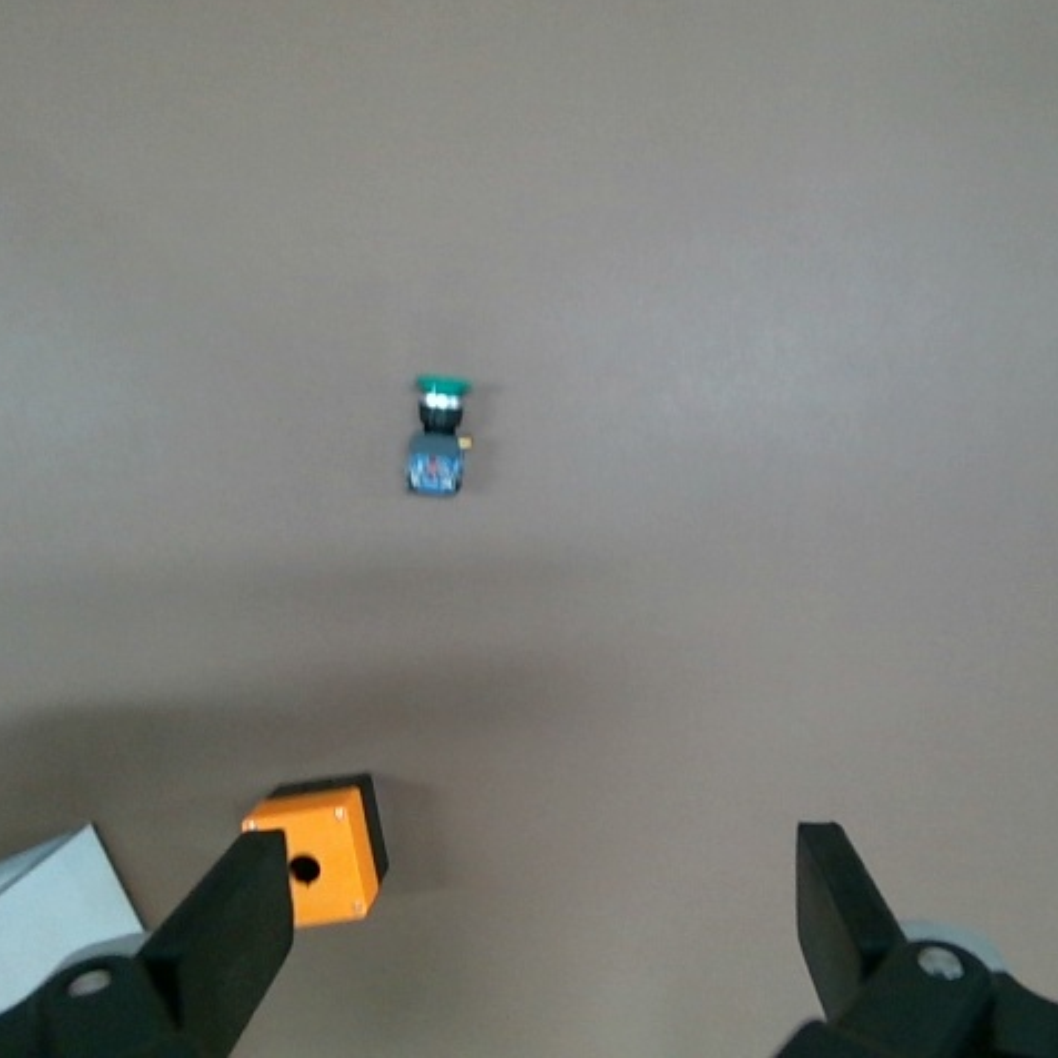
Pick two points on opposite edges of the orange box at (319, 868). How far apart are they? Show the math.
Physical size ≈ 9.4 cm
Opposite edges: (303, 785), (330, 922)
Apparent size = √((330 − 303)² + (922 − 785)²) = 140 px
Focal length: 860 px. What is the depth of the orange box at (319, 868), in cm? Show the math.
Distance = focal length × physical size ÷ apparent size = 860 × 9.4 ÷ 140 = 57.7 cm
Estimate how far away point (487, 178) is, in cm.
58.7
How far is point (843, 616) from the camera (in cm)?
62.0
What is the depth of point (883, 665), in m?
0.62
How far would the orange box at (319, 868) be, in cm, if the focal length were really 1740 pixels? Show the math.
Distance = focal length × physical size ÷ apparent size = 1740 × 9.4 ÷ 140 = 116.8 cm
